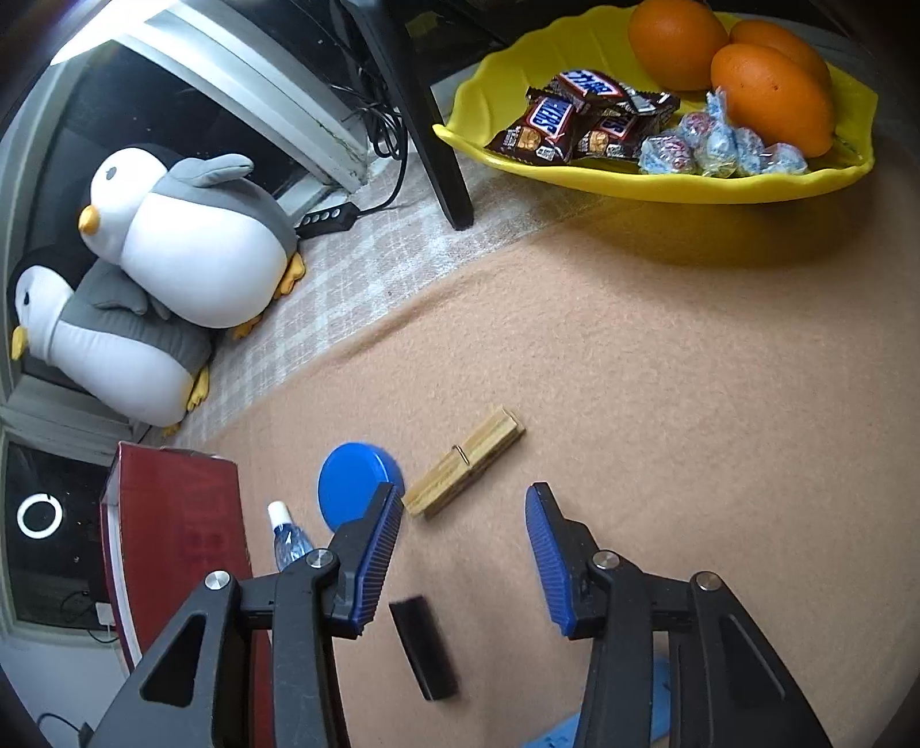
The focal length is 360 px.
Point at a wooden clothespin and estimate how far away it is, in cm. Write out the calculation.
Pixel: (466, 469)
Edges: (449, 451), (475, 479)
Size in pixels = sqrt((475 - 449)**2 + (479 - 451)**2) = 38 px
True size ~ 1.6 cm
Distance from the camera = focal length * true size / size in pixels = 360 * 1.6 / 38 = 15.2 cm
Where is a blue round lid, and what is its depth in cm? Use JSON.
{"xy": [354, 484], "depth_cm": 16.3}
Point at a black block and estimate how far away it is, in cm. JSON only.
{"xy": [423, 648], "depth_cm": 12.7}
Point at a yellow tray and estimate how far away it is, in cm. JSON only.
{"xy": [662, 184], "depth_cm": 8.7}
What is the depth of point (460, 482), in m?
0.14
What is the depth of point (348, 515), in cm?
16.0
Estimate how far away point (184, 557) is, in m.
0.17
